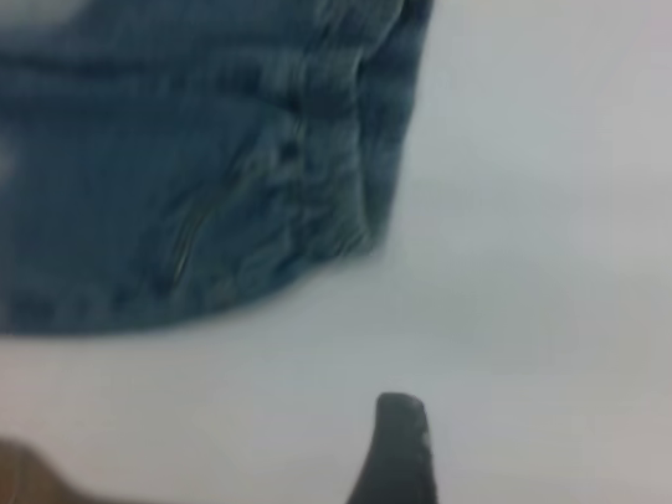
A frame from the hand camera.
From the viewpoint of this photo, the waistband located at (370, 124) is 47.8 centimeters away.
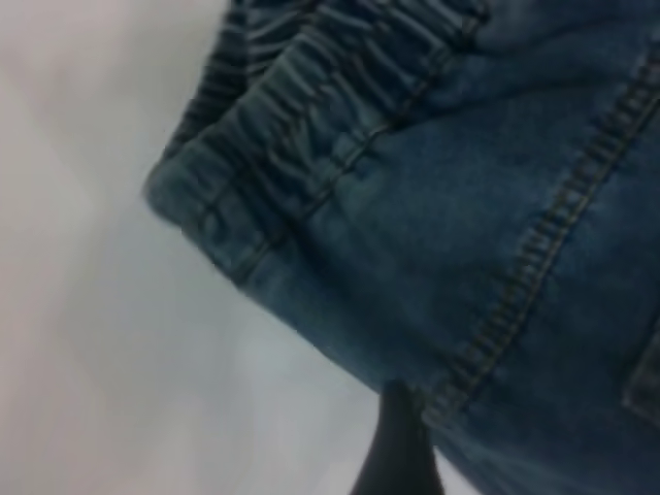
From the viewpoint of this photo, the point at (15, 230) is 29.5 centimeters away.
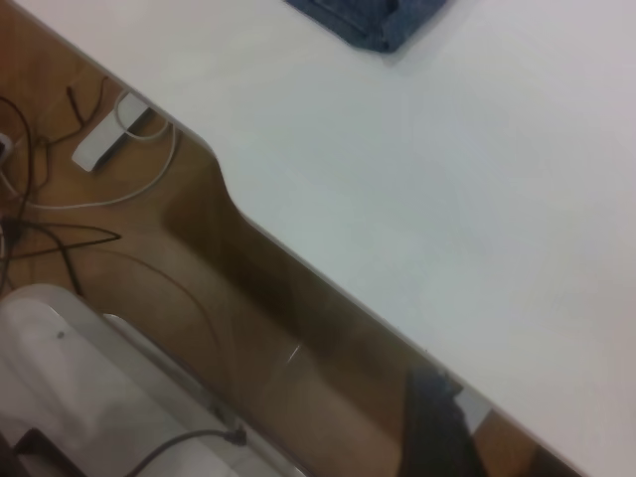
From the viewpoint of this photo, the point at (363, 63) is 42.9 centimeters away.
